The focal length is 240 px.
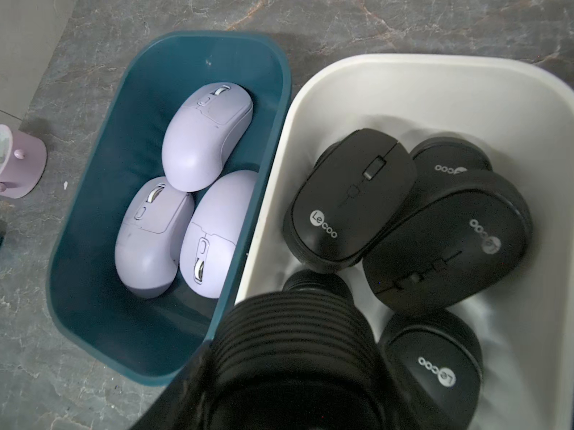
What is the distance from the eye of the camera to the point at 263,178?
15.9 centimetres

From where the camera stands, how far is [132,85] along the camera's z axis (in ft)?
0.74

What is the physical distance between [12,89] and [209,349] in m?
0.58

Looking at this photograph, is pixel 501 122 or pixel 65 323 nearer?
pixel 501 122

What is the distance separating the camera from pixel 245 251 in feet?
0.51

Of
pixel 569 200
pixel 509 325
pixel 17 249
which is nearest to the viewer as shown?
pixel 569 200

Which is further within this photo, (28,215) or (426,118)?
(28,215)

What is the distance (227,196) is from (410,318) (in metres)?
0.16

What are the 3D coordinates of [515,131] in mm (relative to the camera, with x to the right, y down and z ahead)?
(139, -47, 141)

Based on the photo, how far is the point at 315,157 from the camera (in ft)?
0.64

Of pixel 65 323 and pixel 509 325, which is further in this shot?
pixel 65 323

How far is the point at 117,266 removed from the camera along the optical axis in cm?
23.0

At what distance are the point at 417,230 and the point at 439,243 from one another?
0.01 m

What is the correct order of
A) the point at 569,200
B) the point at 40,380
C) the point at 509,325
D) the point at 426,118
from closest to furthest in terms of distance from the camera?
the point at 569,200 → the point at 509,325 → the point at 426,118 → the point at 40,380

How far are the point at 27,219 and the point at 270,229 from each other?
0.37 meters

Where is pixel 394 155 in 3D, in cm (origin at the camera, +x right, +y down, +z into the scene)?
(6.8, -3.5, 14.9)

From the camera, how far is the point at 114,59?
342 mm

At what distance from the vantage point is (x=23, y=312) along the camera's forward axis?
303 millimetres

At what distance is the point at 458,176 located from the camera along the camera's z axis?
0.461 ft

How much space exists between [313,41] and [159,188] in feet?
0.67

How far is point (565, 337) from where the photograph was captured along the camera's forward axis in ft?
0.33

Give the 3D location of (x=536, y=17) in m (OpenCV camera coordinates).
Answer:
(0.202, -0.149, 0.187)

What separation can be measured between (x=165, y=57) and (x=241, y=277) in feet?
0.66
